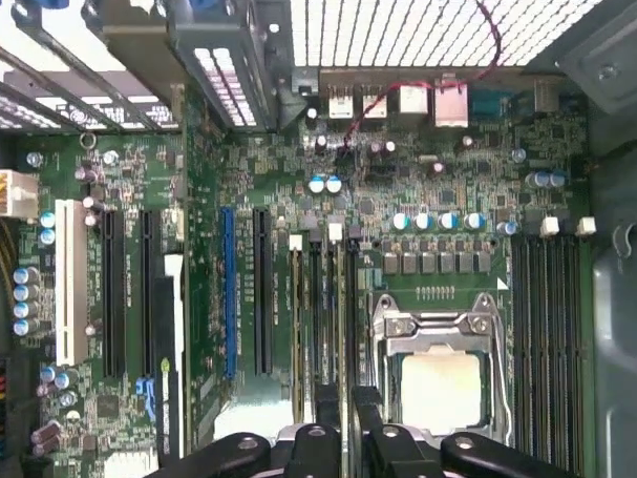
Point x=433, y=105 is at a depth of 208 mm.
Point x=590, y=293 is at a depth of 234 mm.
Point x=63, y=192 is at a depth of 229 mm.
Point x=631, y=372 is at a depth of 210 mm.
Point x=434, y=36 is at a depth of 170 mm.
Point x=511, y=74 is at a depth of 205 mm.
